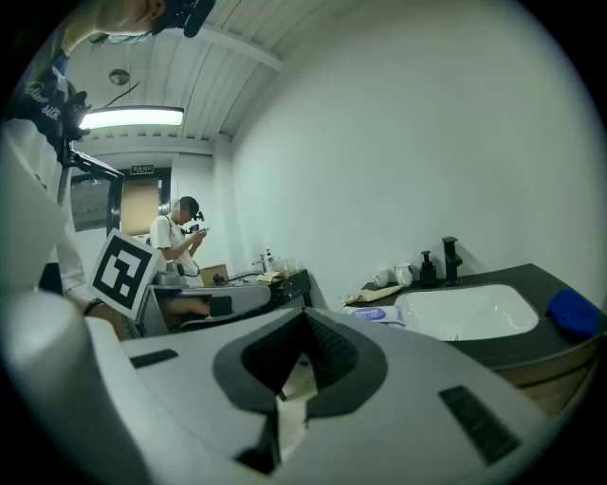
distance from the pack seen at column 372, row 314 to the spot at pixel column 411, row 198 (inches) ... 20
distance from the spot at pixel column 254, row 183 to the spot at pixel column 369, row 117 (inches) ... 46
distance from the spot at pixel column 215, row 146 to the spot at pixel column 218, row 204 (inches) ... 36
distance from the spot at pixel column 303, row 149 to the spot at pixel column 337, row 245 (inches) ... 28
